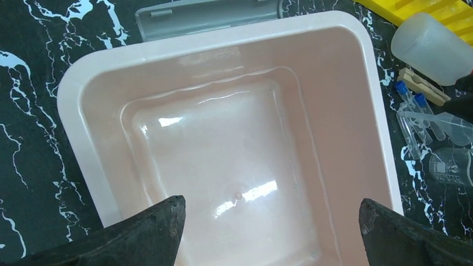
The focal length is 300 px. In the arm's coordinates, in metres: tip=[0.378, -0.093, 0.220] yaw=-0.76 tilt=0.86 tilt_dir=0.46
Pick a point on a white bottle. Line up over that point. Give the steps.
White bottle: at (428, 47)
Where the gripper would land: (207, 168)
Gap right in the picture ≈ 0.267 m
Gap up in the picture ≈ 0.149 m
Picture right, in the arm's axes = (cos(yaw), sin(yaw)) = (cos(-0.76), sin(-0.76)) = (0.725, -0.689)
Picture up, in the arm's axes = (-sin(yaw), cos(yaw)) = (0.689, 0.725)
Move = gap right × picture right + gap up × picture up = 0.267 × (0.725, -0.689) + 0.149 × (0.689, 0.725) = (0.296, -0.076) m
Target = tip + move = (0.378, -0.093) + (0.296, -0.076) = (0.674, -0.169) m
Distance to move = √(0.296² + (-0.076)²) = 0.306 m
Lined up before moving (within 0.02 m)? 0.306 ≥ 0.02, so no
